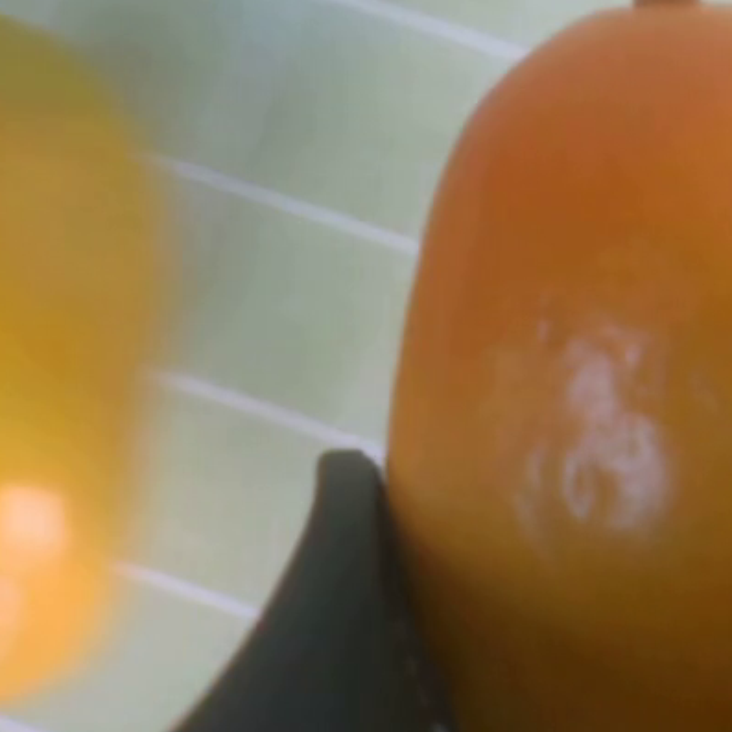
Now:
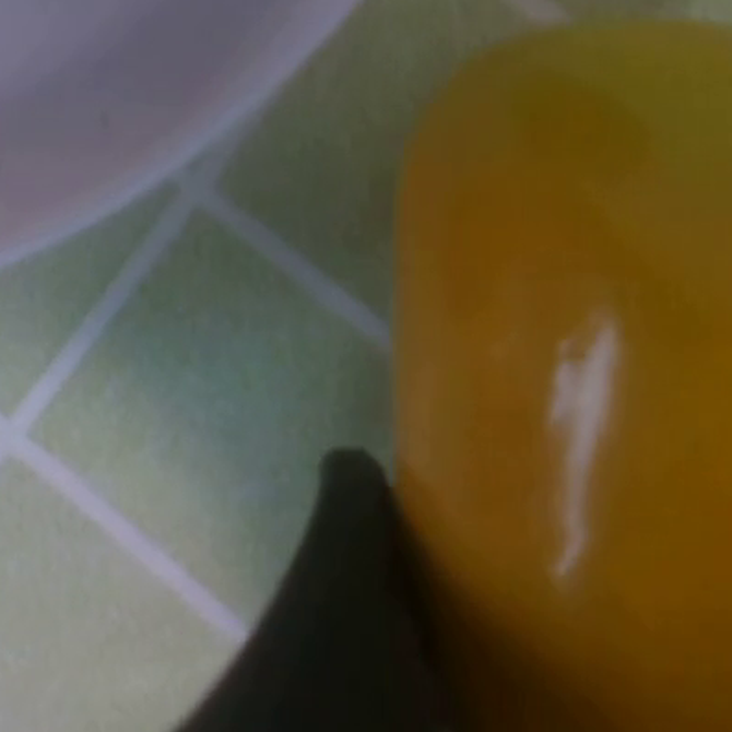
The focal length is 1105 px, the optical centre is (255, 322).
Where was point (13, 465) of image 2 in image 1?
out of view
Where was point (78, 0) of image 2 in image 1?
out of view
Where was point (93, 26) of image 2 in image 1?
out of view
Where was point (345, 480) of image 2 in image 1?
on the gripper
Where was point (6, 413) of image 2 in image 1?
out of view
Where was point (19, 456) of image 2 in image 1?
out of view
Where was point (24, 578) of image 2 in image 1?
out of view
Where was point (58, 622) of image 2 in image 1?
out of view
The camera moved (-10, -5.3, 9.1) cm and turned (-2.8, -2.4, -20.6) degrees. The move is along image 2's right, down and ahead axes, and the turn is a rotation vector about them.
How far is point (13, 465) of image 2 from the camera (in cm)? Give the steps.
Match in image 1: out of view, so can't triangulate
Estimated depth ≈ 14.0 cm
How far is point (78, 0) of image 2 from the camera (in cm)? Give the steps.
Match in image 1: out of view, so can't triangulate
Estimated depth ≈ 13.0 cm
